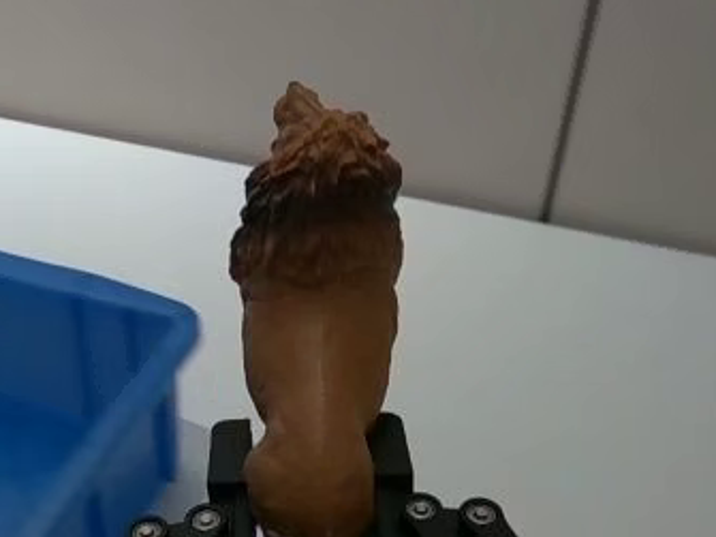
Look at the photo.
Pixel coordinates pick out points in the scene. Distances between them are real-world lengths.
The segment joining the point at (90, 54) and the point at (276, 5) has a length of 14 cm.
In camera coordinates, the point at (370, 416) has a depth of 16 cm.
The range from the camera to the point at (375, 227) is 16 cm.
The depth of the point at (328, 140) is 15 cm.
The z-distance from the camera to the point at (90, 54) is 53 cm.
